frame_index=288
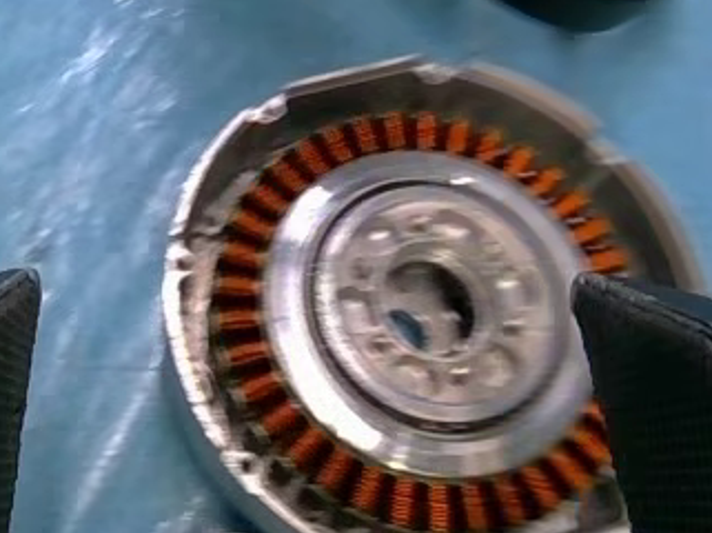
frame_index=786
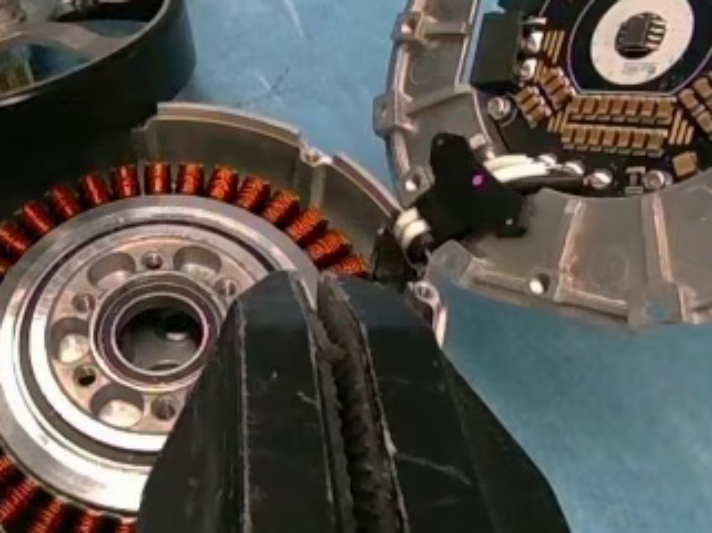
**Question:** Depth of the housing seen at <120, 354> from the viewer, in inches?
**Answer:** 5.8 inches

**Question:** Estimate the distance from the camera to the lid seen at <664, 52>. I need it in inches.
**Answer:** 5.6 inches

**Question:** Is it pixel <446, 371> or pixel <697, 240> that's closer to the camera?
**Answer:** pixel <446, 371>

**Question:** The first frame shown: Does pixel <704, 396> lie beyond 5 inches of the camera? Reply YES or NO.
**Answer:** NO

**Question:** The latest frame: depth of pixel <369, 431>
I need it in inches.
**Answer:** 2.8 inches

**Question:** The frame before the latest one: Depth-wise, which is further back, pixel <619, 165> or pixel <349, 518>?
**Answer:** pixel <619, 165>

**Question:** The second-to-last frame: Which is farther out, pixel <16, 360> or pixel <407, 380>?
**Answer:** pixel <407, 380>

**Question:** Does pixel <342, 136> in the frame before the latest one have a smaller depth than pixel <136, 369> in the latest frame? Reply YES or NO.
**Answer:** NO

